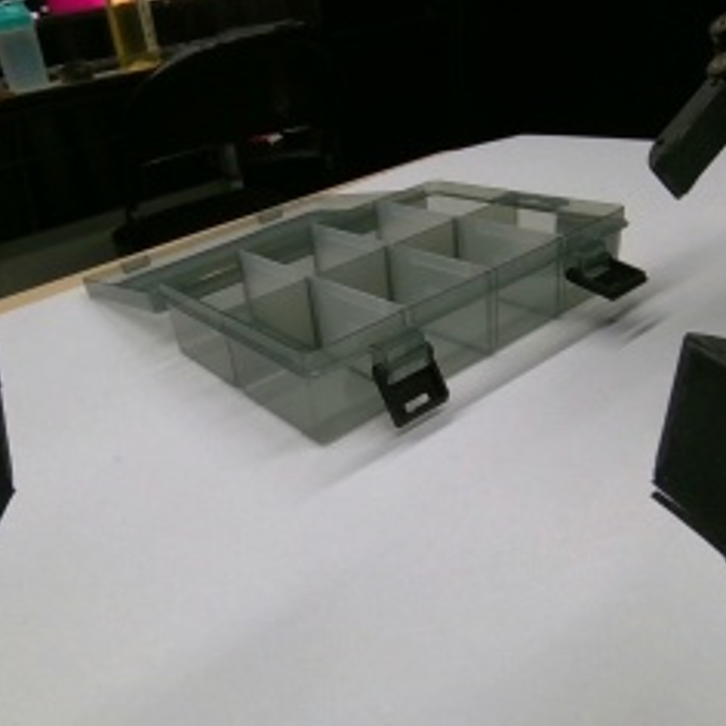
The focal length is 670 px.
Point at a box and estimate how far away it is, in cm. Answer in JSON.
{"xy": [343, 303], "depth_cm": 28.6}
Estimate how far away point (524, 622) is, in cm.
17.4
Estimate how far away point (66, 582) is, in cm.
21.1
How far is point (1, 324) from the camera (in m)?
0.430
